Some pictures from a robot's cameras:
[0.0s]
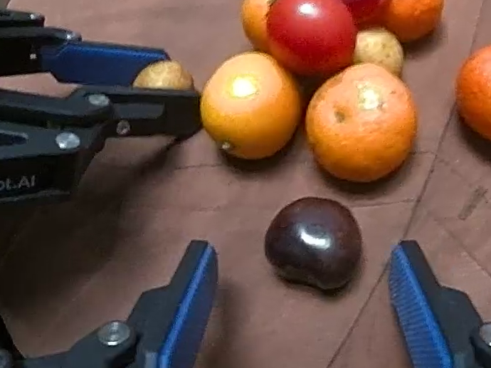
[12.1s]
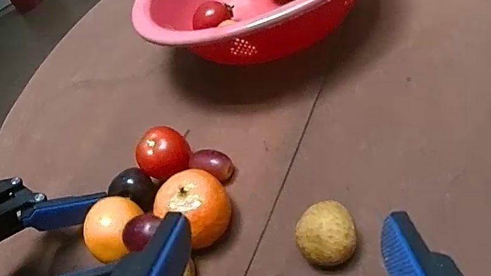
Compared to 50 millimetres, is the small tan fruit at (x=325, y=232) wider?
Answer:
No.
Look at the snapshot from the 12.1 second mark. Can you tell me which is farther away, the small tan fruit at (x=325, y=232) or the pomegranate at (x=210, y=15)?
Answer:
The pomegranate.
